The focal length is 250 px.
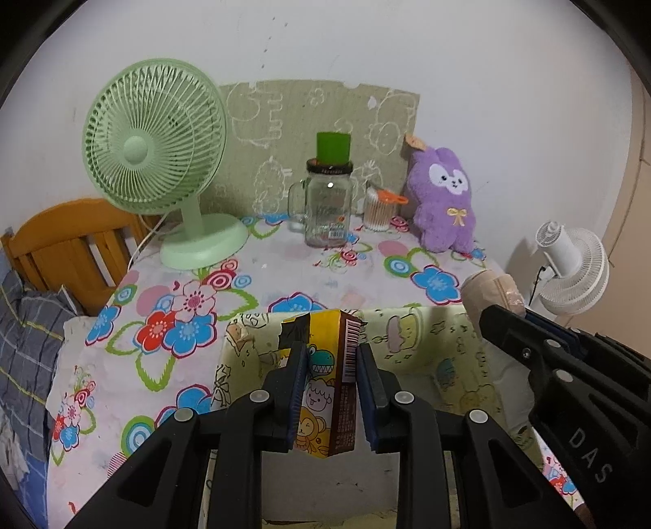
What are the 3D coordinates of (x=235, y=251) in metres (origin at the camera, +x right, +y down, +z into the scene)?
(-0.155, -0.055, 0.397)

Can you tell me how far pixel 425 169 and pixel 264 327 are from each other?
0.410 m

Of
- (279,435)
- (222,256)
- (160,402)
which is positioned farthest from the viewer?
(222,256)

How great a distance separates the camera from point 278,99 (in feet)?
1.187

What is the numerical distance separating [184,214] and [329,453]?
1.346 feet

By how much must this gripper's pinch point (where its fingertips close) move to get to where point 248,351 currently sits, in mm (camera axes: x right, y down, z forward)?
(-58, 14, 42)

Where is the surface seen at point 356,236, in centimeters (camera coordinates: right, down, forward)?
(5.2, -8.8, 45.4)

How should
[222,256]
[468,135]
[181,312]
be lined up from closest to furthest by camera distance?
[181,312] < [222,256] < [468,135]

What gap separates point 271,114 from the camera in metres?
0.379

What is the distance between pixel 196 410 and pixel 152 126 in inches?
11.93

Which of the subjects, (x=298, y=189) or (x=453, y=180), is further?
(x=298, y=189)

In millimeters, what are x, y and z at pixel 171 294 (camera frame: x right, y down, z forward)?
(-229, 15, 315)

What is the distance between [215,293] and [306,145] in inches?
12.64

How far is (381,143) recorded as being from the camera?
17.14 inches

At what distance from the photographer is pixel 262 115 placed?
379 mm

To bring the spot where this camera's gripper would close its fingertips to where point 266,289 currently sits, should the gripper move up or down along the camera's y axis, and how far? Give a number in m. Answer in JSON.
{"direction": "up", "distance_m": 0.028}

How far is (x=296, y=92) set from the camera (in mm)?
356

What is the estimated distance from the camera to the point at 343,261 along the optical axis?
0.392 meters

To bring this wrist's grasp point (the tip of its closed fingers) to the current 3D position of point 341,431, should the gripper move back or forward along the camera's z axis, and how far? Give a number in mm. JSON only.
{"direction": "back", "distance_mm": 28}

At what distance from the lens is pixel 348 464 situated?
0.553 ft

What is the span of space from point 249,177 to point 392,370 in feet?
1.441

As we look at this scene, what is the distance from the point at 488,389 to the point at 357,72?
510 millimetres

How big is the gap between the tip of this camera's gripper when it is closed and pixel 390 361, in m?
0.099

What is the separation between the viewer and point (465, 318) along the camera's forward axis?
186 mm

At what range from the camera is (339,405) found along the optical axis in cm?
10.5

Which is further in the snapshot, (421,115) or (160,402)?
(421,115)

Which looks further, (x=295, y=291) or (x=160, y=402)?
(x=295, y=291)
